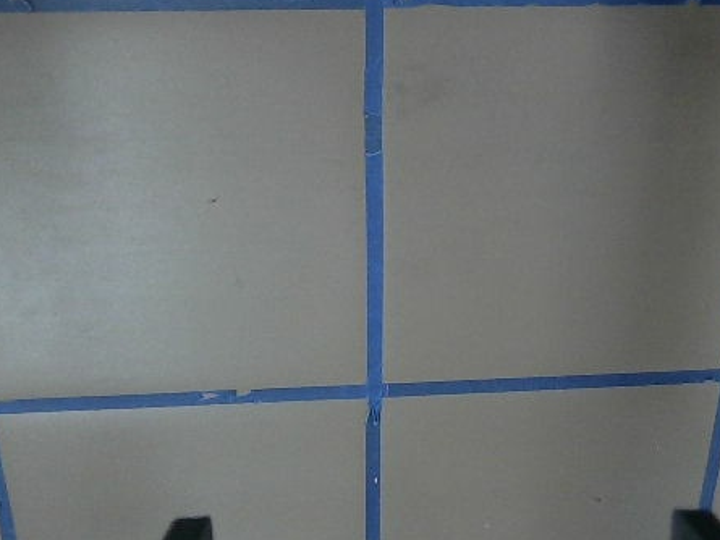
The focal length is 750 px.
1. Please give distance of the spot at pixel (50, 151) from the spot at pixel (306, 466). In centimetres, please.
about 25.4cm
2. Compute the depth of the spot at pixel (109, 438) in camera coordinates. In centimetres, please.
about 49.0cm
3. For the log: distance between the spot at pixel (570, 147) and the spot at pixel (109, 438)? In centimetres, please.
about 34.0cm
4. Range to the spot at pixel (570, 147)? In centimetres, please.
about 43.4cm
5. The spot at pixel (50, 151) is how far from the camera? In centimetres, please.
about 42.2cm
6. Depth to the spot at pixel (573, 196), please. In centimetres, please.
about 44.5cm
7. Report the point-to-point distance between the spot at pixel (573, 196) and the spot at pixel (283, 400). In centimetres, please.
about 22.1cm
